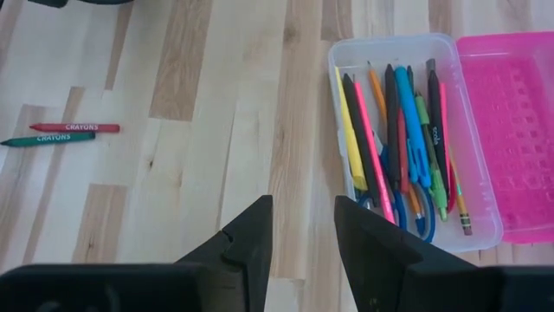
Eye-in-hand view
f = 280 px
If something is placed just left of the green crayon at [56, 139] in the picture, is it on the side of the green crayon that faces the pink lid?
no
Sliding the camera sideways to get the green crayon out of the shot quickest, which way should it move, right or left?
right
Is there more horizontal room between the pink lid and the left edge of the photo than between it and the right edge?
yes
With a dark bar growing down from the image's top, would the green crayon stay uncovered longer than the pink lid?
yes
Scanning this photo from top to bottom, which do you reach first, the pink lid or the green crayon?
the pink lid
